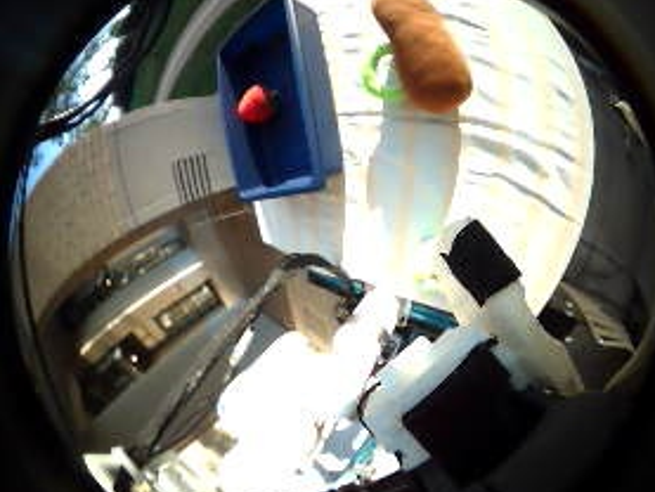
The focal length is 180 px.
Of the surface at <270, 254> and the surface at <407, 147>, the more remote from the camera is the surface at <270, 254>.
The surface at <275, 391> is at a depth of 9 inches.
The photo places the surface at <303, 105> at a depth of 8 inches.
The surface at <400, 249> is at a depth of 12 inches.
